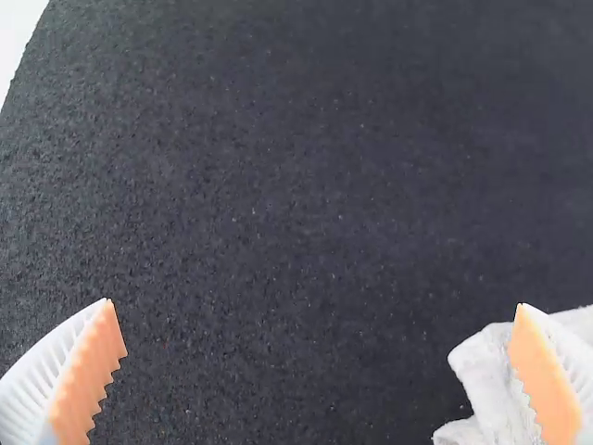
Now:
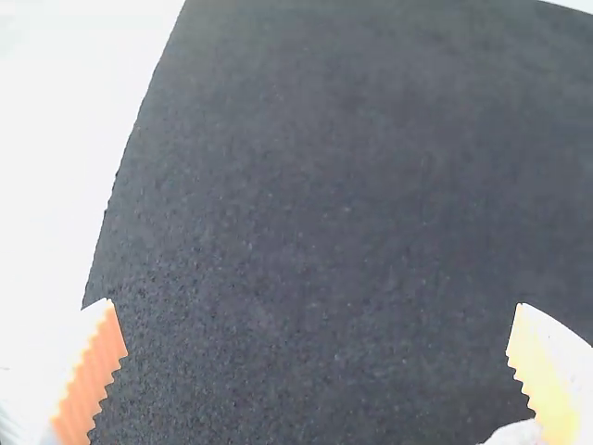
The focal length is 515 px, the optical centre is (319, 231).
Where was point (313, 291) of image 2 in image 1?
[227, 138]
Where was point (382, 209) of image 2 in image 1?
[315, 50]
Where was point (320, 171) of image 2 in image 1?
[245, 15]
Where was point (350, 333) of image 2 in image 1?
[270, 185]
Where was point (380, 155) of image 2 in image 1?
[316, 0]
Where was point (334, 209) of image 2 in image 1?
[258, 51]
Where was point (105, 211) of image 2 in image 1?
[14, 79]
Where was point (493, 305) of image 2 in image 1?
[451, 159]
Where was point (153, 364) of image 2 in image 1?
[41, 235]
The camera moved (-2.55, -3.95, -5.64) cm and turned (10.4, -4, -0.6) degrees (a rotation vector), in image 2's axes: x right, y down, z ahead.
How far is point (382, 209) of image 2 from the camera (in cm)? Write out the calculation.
Match in image 1: (315, 50)
Lens distortion: too large to triangulate
Depth by eye ≈ 37.0 cm
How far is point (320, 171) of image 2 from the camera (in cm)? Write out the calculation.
Match in image 1: (245, 15)
Lens distortion: too large to triangulate
Depth by eye ≈ 38.9 cm
